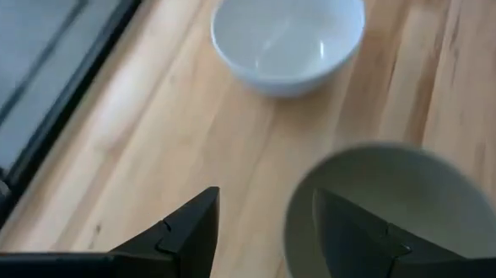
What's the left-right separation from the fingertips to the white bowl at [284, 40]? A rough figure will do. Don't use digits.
Right by three centimetres
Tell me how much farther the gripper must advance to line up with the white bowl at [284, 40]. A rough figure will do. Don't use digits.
Twenty-four centimetres
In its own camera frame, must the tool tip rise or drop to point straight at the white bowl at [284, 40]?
Up
